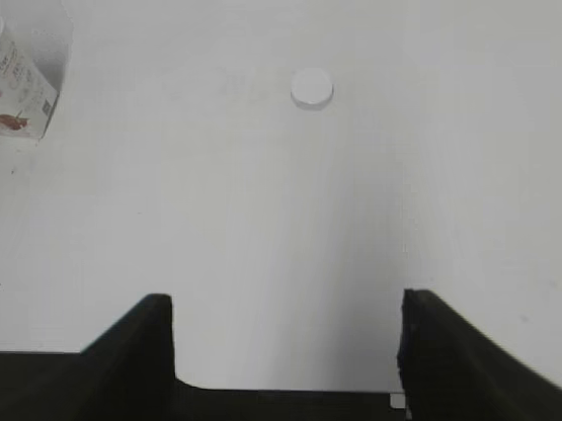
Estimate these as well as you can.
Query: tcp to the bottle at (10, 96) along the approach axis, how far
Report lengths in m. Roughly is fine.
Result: 0.32 meters forward.
